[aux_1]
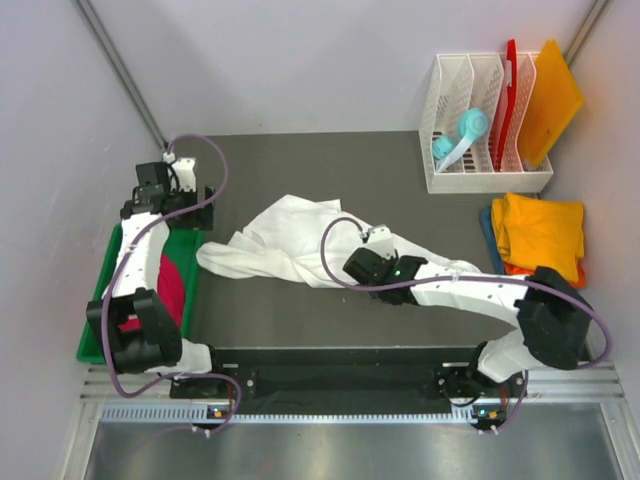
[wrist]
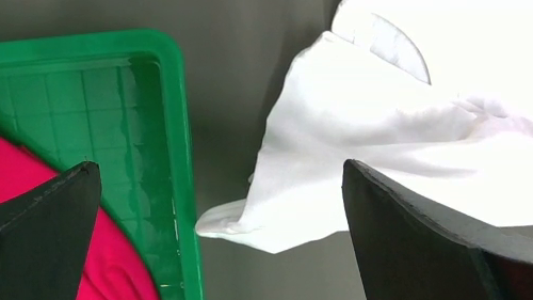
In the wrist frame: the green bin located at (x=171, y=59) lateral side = Left.
